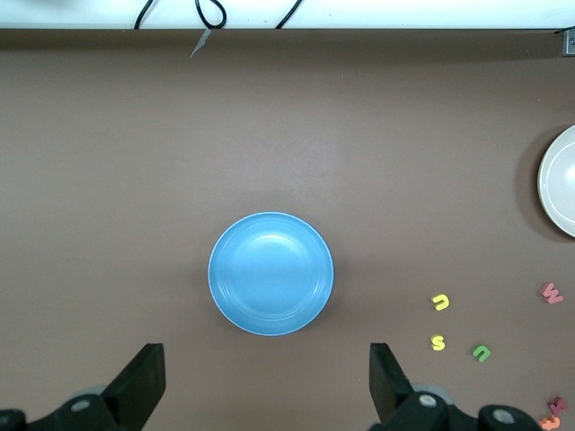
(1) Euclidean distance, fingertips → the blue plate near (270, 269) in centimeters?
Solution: 40.8 centimeters
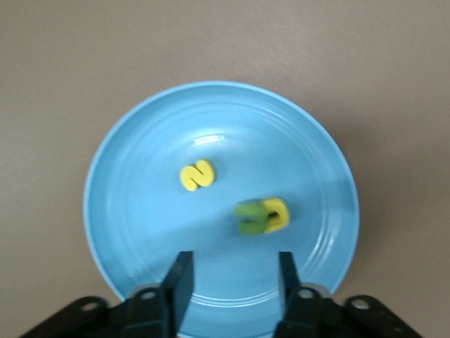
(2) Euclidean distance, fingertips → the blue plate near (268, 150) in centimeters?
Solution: 9.2 centimeters
